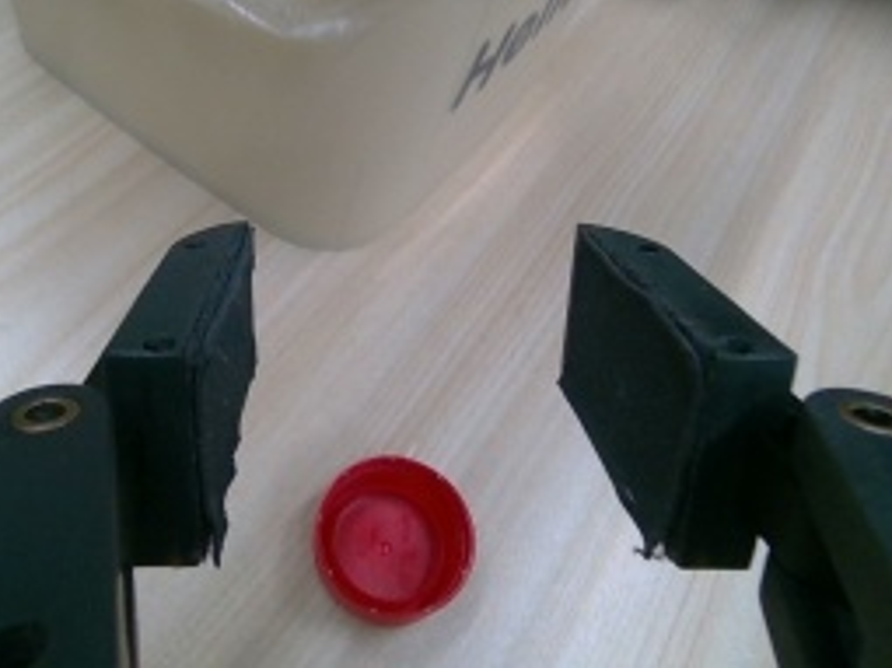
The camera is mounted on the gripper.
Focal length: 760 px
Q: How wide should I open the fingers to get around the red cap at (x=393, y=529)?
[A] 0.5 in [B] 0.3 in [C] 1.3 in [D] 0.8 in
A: C
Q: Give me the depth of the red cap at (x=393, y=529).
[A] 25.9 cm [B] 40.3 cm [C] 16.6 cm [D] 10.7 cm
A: C
